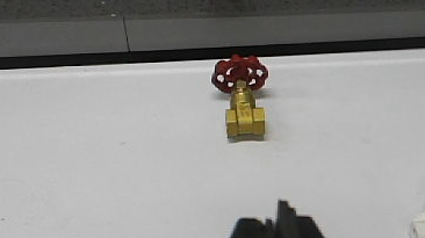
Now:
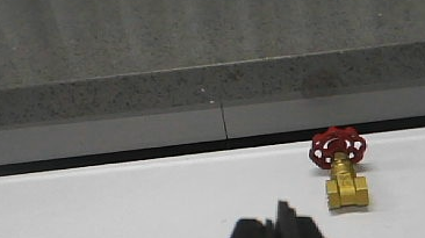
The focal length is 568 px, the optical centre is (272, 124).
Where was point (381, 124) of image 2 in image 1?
[285, 48]
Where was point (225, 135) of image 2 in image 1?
[126, 48]
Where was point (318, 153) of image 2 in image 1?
[221, 78]
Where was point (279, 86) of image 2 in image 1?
[184, 5]
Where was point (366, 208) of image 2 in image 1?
[261, 137]
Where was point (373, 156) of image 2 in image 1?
[273, 81]
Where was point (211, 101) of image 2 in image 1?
[112, 14]
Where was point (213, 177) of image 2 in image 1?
[112, 93]
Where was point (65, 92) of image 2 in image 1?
out of view
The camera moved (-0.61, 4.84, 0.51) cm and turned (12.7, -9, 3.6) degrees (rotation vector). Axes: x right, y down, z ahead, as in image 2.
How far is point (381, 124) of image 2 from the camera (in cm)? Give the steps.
In image 1: (285, 48)
Lens distortion: small
Without the rotation = (285, 48) rotated by (-12.7, 9, -3.6) degrees = (374, 171)
Disparity in y = 171 - 124 = 47 px
Pixels from centre = 171 - 124 = 47 px
Depth = (focal length × move down - pixels from centre × move ahead) / disparity = (568 × 4.84 - 47 × 0.51) / 47 = (2749.12 - 23.97) / 47 = 2725.15 / 47 = 58.0 cm
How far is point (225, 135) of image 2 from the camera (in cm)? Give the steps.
In image 1: (126, 48)
Lens distortion: small
Without the rotation = (126, 48) rotated by (-12.7, 9, -3.6) degrees = (218, 181)
Disparity in y = 181 - 135 = 46 px
Pixels from centre = 181 - 124 = 57 px
Depth = (focal length × move down - pixels from centre × move ahead) / disparity = (568 × 4.84 - 57 × 0.51) / 46 = (2749.12 - 29.07) / 46 = 2720.05 / 46 = 59.1 cm
